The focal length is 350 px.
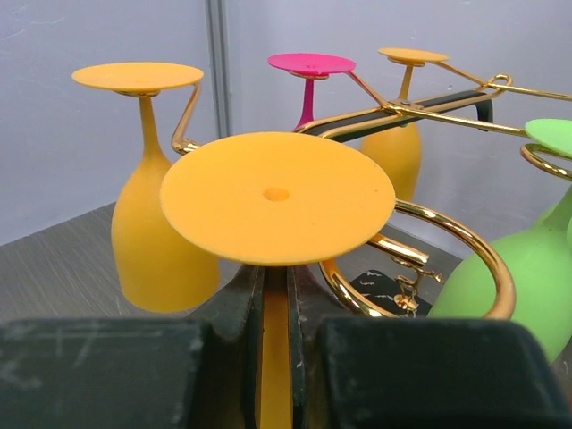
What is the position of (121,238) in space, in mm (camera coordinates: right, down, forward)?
(-109, 13, 239)

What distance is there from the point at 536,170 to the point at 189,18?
2.142 ft

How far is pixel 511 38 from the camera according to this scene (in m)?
0.412

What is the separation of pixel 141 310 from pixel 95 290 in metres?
0.080

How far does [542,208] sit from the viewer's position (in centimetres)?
46.0

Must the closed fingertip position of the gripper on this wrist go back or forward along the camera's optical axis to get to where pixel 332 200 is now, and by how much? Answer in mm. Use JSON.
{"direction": "back", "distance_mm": 41}

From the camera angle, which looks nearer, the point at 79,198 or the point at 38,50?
the point at 38,50

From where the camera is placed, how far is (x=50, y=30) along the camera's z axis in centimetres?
53.6

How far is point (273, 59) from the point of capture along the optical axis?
299mm

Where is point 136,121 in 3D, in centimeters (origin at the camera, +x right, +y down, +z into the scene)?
(-28.6, -19.1, 68.9)

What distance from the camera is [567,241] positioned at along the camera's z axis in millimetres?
204

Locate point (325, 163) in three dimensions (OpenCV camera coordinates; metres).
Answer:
(0.016, -0.020, 0.126)

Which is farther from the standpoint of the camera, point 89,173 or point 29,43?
point 89,173

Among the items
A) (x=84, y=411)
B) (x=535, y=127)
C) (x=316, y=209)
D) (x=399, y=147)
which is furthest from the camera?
(x=399, y=147)

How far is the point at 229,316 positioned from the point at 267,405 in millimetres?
48

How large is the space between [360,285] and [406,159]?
17.1 centimetres

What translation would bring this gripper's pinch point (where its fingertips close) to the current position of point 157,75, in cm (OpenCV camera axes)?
(-7.2, -10.4, 6.0)

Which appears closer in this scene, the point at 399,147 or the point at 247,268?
the point at 247,268

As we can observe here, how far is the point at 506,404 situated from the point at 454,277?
0.251 m

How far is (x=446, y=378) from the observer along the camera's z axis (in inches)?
1.21

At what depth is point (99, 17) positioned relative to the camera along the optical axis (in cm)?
57.7

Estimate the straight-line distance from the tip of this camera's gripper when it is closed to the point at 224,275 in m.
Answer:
0.363

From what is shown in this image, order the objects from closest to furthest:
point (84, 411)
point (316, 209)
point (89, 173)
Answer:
point (84, 411) < point (316, 209) < point (89, 173)

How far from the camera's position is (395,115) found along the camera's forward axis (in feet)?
0.756

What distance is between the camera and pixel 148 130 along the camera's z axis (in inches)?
8.89

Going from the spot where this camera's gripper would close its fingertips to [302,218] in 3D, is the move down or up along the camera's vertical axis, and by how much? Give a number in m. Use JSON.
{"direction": "up", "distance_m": 0.018}

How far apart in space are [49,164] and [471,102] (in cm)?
64.4
